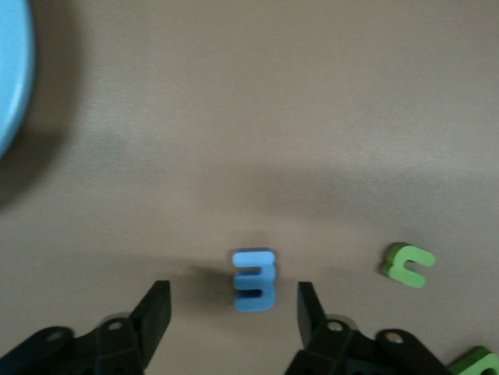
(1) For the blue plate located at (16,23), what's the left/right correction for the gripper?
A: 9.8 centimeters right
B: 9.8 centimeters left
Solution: B: 9.8 centimeters left
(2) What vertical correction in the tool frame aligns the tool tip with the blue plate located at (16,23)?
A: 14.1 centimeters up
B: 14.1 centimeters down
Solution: A: 14.1 centimeters up
